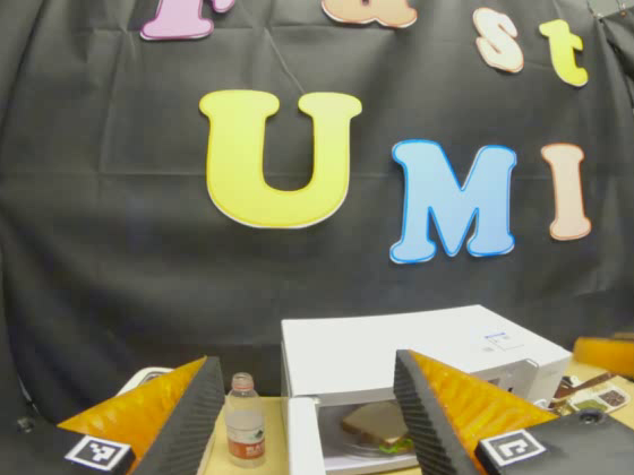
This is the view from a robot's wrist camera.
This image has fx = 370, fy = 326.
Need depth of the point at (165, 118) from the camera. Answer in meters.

I'd estimate 0.698 m.

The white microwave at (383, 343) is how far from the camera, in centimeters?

Maybe 55.6 cm.

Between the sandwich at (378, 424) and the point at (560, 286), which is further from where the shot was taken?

It's the point at (560, 286).

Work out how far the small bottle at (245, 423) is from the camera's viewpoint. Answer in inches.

The small bottle at (245, 423) sits about 19.2 in away.

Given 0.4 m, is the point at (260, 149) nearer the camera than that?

no

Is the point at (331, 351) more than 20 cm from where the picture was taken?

yes

